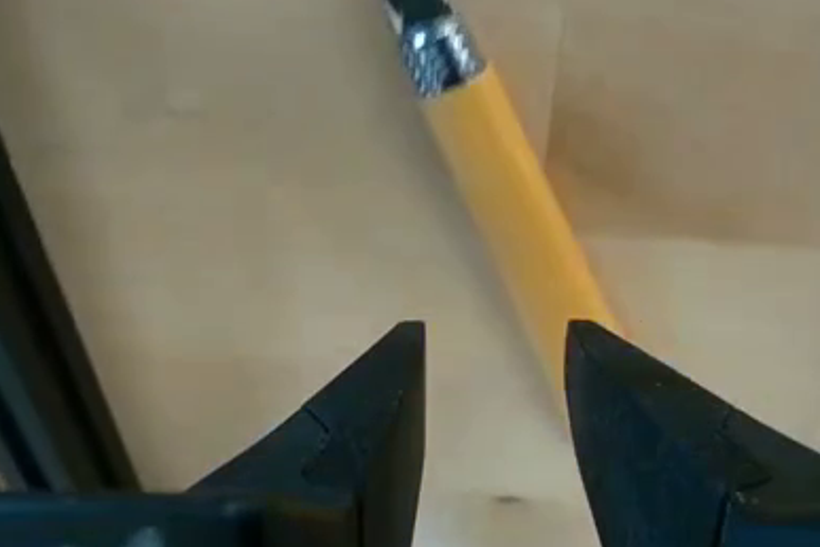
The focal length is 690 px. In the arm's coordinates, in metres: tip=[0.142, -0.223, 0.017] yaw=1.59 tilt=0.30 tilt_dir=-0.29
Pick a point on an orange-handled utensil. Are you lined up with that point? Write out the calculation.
Orange-handled utensil: at (490, 166)
Spot straight below the gripper: (507, 258)
Offset right in the image: about -0.004 m
Offset up in the image: about 0.019 m
Image right, in the arm's axes = (cos(yaw), sin(yaw)) = (cos(1.59), sin(1.59)) = (-0.019, 1.000)
Image up, in the arm's axes = (-sin(yaw), cos(yaw)) = (-1.000, -0.019)
Move = offset right * image right + offset up * image up = -0.004 * (-0.019, 1.000) + 0.019 * (-1.000, -0.019) = (-0.019, -0.004) m
Goal = tip + move = (0.142, -0.223) + (-0.019, -0.004) = (0.123, -0.227) m
Distance to move = sqrt((-0.019)^2 + (-0.004)^2) = 0.019 m
Lined up (within 0.02 m)? 0.019 < 0.02, so yes
